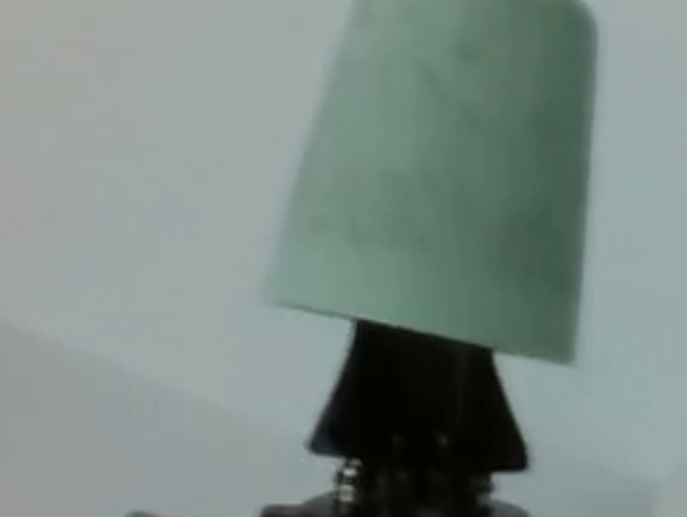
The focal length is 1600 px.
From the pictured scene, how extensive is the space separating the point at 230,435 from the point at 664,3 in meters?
0.708

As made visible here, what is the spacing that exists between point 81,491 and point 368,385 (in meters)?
1.043

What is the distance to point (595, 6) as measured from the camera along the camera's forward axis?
2.983 feet

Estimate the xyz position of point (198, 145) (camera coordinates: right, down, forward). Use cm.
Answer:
(-10.4, -8.2, 118.3)

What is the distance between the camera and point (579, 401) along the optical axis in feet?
4.474

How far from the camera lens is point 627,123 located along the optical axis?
99.6 centimetres

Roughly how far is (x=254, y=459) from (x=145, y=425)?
102mm

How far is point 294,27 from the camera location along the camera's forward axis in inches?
40.13

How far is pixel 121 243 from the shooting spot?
4.446ft

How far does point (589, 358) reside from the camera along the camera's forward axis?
128.8cm

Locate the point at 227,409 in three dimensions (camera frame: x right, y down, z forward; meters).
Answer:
(-0.106, 0.139, 1.481)

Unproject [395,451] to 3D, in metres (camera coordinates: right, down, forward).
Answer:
(0.013, 0.050, 0.410)

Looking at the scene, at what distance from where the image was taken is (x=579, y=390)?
1348 mm

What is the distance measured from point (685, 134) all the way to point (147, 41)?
1.182 ft

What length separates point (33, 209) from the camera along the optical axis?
1351mm

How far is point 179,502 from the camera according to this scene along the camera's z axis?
1427 millimetres

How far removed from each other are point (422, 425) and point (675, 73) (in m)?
0.579
